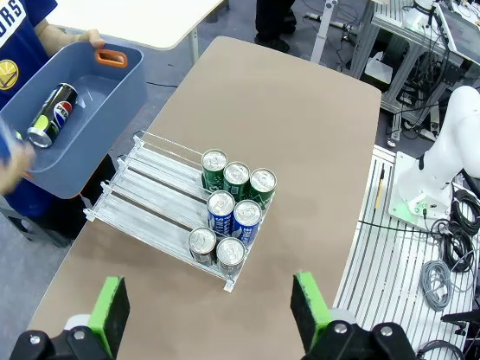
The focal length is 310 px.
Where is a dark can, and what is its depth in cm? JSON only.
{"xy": [58, 106], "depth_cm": 50.8}
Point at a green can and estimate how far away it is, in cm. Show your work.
Location: (237, 172)
Endpoints: (224, 181), (248, 182)
Size in the image = √((248 − 224)² + (182 − 181)²) = 24 px
Real size ≈ 4.6 cm
Distance from the camera = focal length × real size ÷ size in the image = 310 × 4.6 ÷ 24 = 59.4 cm
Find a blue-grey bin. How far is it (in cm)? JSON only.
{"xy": [121, 90], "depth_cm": 48.5}
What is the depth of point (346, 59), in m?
2.26
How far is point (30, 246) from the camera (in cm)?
158.9
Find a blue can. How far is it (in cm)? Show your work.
Location: (246, 210)
Endpoints: (234, 219), (258, 225)
Size in the image = √((258 − 234)² + (225 − 219)²) = 25 px
Real size ≈ 4.6 cm
Distance from the camera = focal length × real size ÷ size in the image = 310 × 4.6 ÷ 25 = 57.0 cm
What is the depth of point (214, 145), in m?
0.80
